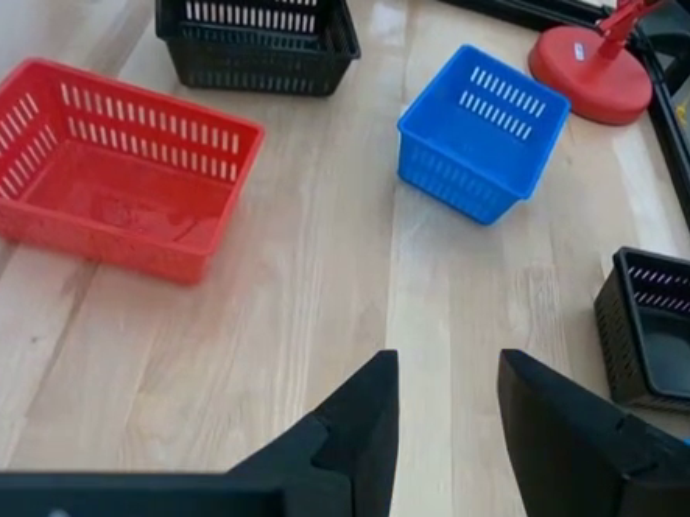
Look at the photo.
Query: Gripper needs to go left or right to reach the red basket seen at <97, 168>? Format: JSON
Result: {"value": "left"}
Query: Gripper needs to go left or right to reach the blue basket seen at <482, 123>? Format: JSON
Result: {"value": "right"}
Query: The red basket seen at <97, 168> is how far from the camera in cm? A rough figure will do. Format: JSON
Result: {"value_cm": 35}
